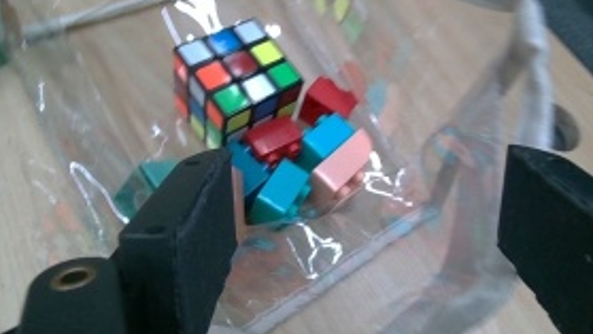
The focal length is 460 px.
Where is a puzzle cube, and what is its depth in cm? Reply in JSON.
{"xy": [236, 79], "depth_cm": 26.4}
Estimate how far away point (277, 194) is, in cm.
26.1
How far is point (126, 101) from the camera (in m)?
0.30
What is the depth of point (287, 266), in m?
0.28
